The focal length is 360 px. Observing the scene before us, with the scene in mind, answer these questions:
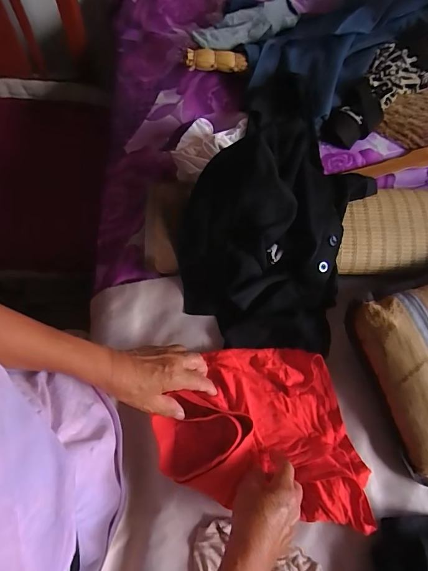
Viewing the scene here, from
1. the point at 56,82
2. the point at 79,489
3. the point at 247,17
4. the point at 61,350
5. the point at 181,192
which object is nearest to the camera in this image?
the point at 79,489

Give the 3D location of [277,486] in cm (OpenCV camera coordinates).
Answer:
(6.6, 21.0, 37.0)

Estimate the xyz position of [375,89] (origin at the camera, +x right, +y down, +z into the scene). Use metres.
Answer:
(0.270, -0.328, 0.594)

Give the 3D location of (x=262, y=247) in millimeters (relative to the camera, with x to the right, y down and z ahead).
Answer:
(60, -47, 439)

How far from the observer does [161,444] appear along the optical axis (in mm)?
421

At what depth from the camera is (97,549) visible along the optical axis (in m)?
0.33

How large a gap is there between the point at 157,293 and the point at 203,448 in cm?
21.4

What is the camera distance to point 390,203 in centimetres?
51.3

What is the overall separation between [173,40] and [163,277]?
1.595 feet

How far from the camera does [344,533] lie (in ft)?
1.42

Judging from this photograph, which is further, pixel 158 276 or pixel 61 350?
pixel 158 276

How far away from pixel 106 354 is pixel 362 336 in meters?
0.31

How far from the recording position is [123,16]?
0.73 metres

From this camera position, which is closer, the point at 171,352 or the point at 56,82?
the point at 171,352

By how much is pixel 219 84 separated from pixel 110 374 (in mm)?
524

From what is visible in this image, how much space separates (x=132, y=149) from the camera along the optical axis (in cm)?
61.6

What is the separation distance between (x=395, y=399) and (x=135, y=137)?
56.4cm

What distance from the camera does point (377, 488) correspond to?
17.70 inches

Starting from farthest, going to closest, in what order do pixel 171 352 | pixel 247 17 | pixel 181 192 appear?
1. pixel 247 17
2. pixel 181 192
3. pixel 171 352

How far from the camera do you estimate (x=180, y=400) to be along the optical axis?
0.44 metres

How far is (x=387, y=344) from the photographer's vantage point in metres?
0.43

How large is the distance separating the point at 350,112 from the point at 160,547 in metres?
0.67

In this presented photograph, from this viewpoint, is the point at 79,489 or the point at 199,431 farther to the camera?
the point at 199,431
